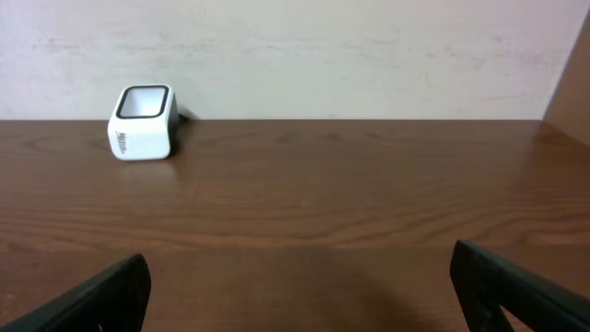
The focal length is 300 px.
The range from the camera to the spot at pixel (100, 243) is 317mm.
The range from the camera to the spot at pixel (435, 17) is 512mm.
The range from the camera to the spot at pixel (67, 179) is 417mm.
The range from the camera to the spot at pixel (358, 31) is 520mm.
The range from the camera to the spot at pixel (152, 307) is 254mm.
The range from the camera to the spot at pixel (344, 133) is 552mm.
